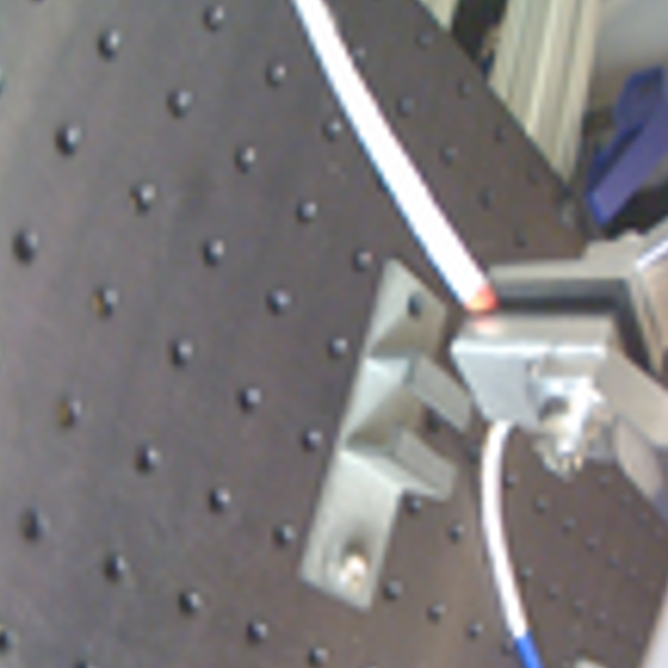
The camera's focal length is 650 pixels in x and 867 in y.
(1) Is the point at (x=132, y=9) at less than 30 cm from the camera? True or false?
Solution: true
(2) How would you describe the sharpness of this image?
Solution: Blurry and low in resolution
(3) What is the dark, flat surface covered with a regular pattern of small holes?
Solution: It is a perforated mounting board.
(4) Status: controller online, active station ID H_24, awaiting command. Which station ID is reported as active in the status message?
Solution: H_24
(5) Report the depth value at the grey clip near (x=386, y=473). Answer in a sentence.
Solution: I'd estimate 21 cm.
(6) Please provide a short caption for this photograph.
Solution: White cable and metal brackets on a perforated board
